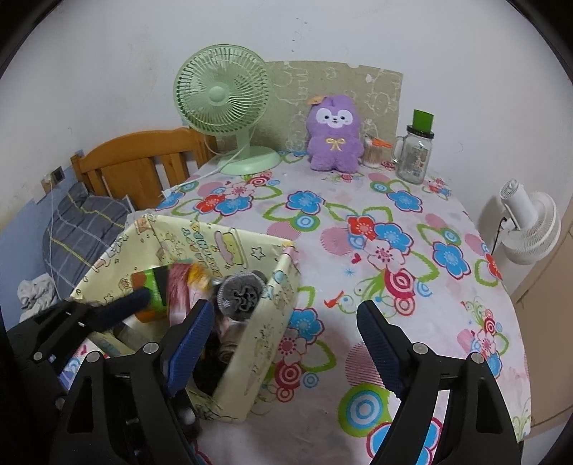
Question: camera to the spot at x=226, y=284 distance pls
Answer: It's 17.6 centimetres away.

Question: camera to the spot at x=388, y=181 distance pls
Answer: It's 47.6 centimetres away.

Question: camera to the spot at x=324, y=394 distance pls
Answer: It's 17.3 centimetres away.

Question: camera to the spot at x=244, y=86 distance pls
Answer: It's 34.5 centimetres away.

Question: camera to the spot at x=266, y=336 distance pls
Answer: It's 14.7 centimetres away.

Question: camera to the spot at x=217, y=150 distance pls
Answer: It's 66.6 centimetres away.

